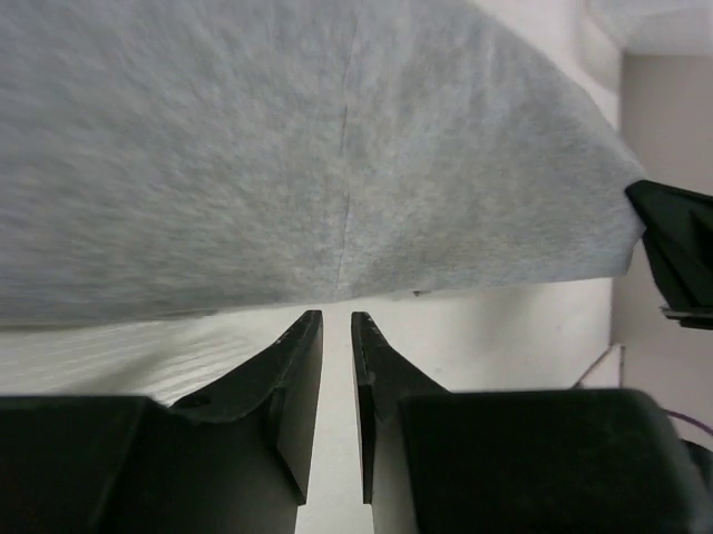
[request] What distance is the spot at (362, 181) from the camera at?
[reply] 7.1 in
[request] Report the depth value at the spot at (470, 386).
[reply] 12.4 in
[request] How far away from the viewer does the spot at (279, 385) sit?
[reply] 3.3 in
[request] Measure the spot at (684, 90) to the spot at (362, 181), straight line.
[reply] 24.3 in
[request] Say how far the spot at (184, 204) is from the spot at (470, 386).
[reply] 9.9 in
[request] Along the viewing direction, how far away is the spot at (406, 115)?
[reply] 7.6 in
